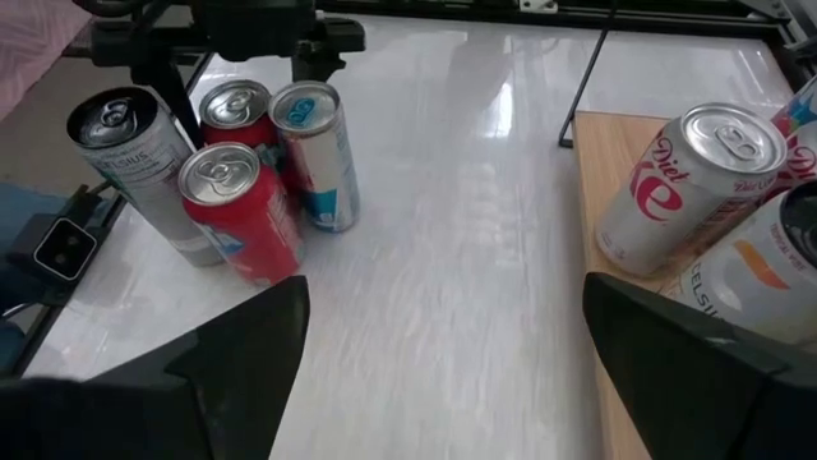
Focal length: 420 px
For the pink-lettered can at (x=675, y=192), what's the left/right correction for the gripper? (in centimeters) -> 14.7 centimeters right
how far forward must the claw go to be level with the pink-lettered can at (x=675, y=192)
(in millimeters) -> 136 millimeters
